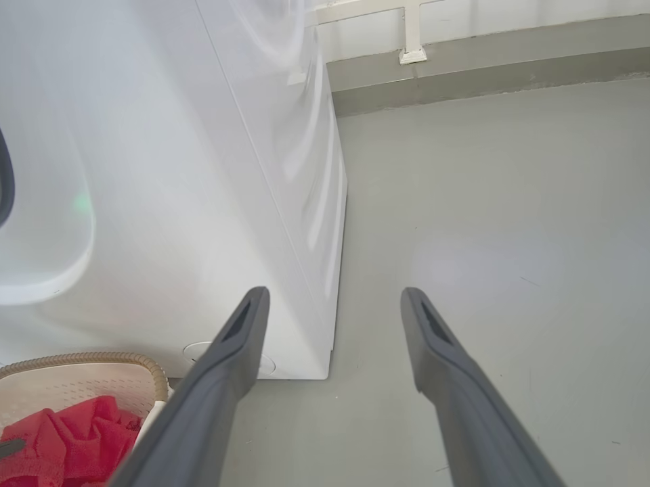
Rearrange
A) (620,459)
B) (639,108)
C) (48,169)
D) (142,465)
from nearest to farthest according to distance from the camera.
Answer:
(142,465) → (48,169) → (620,459) → (639,108)

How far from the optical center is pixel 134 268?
0.828ft

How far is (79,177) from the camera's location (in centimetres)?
19.6

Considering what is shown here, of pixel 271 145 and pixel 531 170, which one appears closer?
pixel 271 145

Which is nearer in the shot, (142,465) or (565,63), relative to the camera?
(142,465)

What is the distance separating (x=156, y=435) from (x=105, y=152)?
0.169 metres

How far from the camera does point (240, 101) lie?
0.204 metres

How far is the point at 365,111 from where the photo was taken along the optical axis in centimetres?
84.0

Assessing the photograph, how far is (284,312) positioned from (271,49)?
0.215 meters

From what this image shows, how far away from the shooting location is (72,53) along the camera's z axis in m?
0.138

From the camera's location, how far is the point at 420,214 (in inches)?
22.68

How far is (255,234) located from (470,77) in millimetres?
762

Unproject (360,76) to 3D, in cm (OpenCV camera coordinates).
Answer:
(9.0, -41.8, 82.5)

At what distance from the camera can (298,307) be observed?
0.298m

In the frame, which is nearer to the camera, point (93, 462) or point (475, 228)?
point (93, 462)

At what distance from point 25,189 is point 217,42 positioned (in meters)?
0.177

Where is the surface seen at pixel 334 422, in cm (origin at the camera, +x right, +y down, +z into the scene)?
(1.1, 20.4, 37.6)

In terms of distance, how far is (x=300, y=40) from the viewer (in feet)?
1.154

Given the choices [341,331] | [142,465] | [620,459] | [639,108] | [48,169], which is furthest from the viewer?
[639,108]

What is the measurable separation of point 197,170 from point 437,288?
1.252 ft

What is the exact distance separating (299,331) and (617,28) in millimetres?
1057

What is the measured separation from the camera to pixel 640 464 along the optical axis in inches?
11.33

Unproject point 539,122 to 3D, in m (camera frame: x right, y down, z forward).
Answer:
(0.450, -0.253, 0.684)
